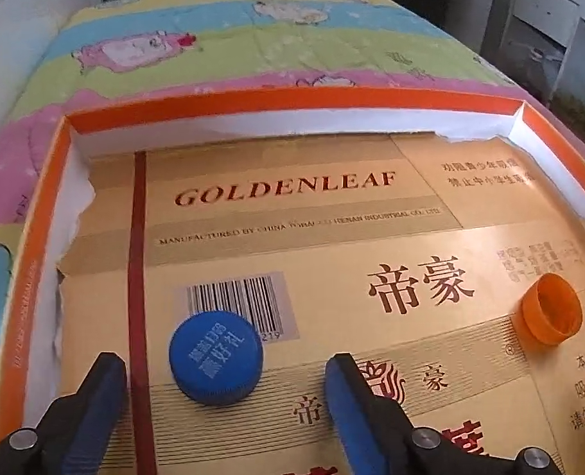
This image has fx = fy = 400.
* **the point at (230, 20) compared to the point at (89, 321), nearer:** The point at (89, 321)
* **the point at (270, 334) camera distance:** 13 cm
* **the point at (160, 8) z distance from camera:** 43 cm
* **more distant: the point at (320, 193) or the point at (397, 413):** The point at (320, 193)
